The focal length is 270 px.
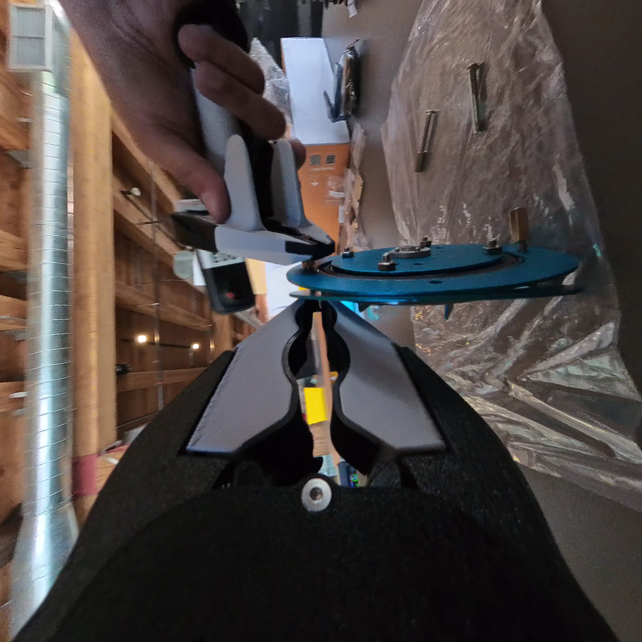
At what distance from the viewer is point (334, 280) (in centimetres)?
10.4

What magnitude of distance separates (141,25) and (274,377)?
0.21 meters

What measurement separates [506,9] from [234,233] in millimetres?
171

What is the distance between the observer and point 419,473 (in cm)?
5.9

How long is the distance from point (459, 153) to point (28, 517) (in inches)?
127.39

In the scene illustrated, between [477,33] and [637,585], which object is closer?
[637,585]

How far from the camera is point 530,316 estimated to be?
135 mm

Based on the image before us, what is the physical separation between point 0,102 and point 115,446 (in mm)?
3249

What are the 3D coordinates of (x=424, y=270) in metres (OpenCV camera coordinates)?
(0.038, -0.018, 0.098)

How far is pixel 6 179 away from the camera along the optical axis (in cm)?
254.7

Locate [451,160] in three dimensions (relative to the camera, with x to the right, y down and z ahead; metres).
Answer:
(0.089, -0.109, 0.182)

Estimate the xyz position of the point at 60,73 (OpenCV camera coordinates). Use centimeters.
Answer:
(-240.7, -228.7, 248.4)

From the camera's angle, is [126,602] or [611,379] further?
[611,379]

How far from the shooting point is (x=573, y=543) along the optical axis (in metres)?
0.12

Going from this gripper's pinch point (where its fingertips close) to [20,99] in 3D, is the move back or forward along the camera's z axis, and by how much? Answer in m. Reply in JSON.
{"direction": "forward", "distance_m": 2.512}

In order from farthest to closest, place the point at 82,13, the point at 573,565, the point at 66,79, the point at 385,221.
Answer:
the point at 66,79 → the point at 385,221 → the point at 82,13 → the point at 573,565

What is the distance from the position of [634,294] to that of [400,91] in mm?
251

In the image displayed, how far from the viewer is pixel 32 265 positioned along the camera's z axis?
2195 millimetres

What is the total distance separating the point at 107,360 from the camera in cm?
269.4

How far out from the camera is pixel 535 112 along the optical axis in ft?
0.40

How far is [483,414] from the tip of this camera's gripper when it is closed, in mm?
135

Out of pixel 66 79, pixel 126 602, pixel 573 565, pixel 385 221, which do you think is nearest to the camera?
pixel 126 602

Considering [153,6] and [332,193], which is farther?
[332,193]

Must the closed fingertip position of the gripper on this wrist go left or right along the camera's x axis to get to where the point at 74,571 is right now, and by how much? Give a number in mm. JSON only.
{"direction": "left", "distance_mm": 41}

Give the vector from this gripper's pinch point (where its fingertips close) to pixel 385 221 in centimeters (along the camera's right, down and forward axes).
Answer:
(7.5, -10.2, 16.0)

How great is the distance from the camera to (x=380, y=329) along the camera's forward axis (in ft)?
1.22

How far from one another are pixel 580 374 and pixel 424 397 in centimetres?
8.9
